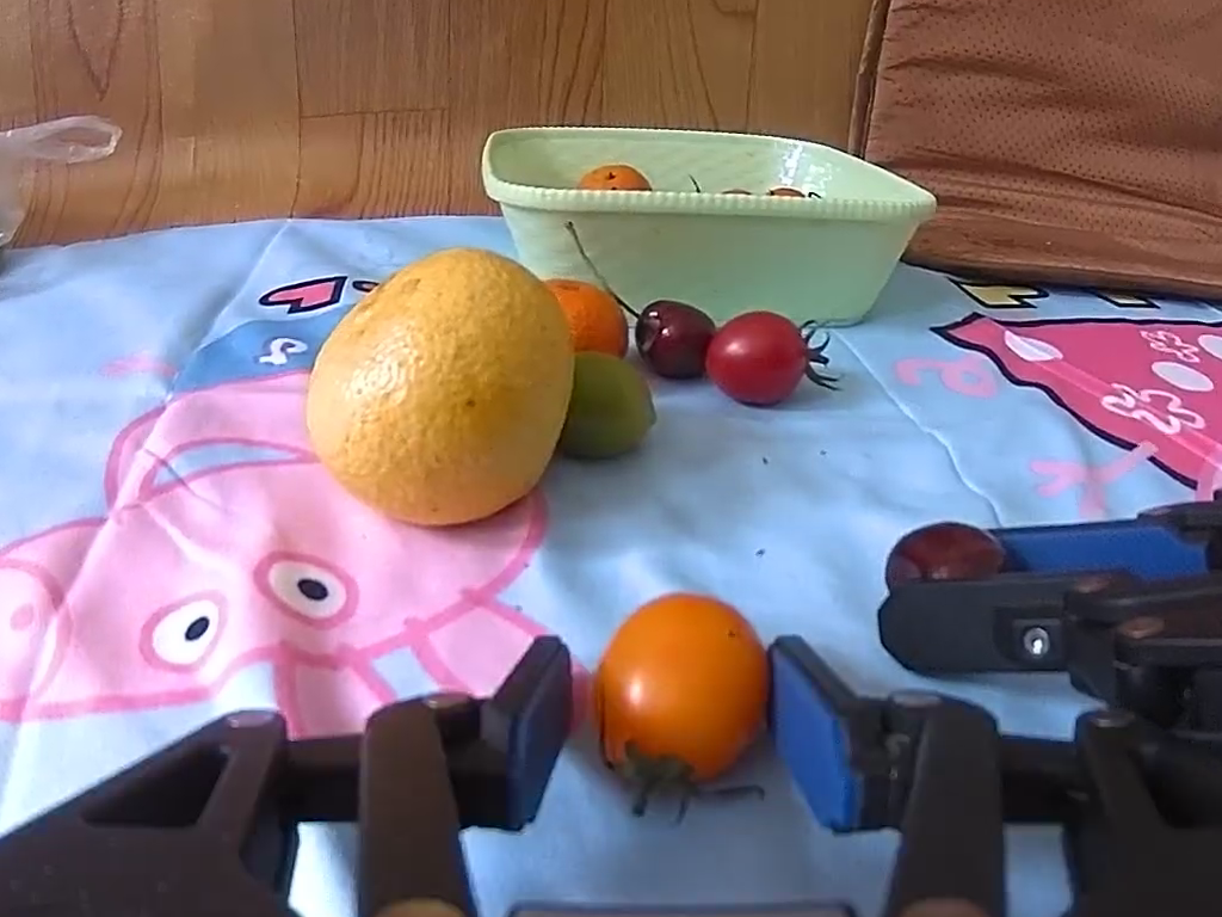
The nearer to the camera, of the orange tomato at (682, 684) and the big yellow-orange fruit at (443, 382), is the orange tomato.
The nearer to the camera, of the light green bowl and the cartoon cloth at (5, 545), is the cartoon cloth.
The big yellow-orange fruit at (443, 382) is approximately 0.06 m in width.
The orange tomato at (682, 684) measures 0.03 m across.
